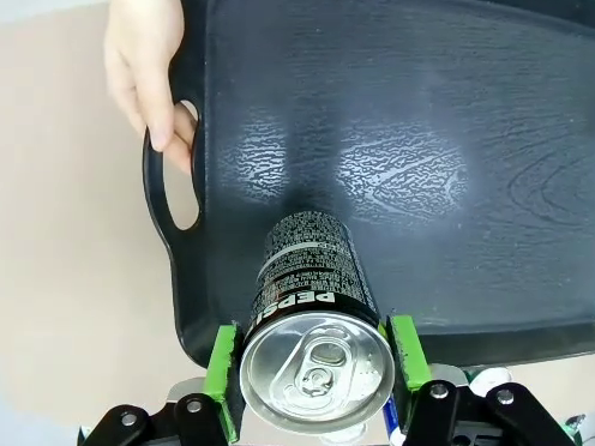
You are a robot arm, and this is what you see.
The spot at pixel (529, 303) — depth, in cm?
32.2 cm.
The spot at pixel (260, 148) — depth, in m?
0.291 m.
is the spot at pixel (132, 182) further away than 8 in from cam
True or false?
True.
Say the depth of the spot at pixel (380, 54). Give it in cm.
27.3 cm.
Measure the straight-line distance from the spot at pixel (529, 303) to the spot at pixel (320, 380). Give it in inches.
10.6 in.
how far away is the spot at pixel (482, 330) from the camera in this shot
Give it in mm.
327 mm.
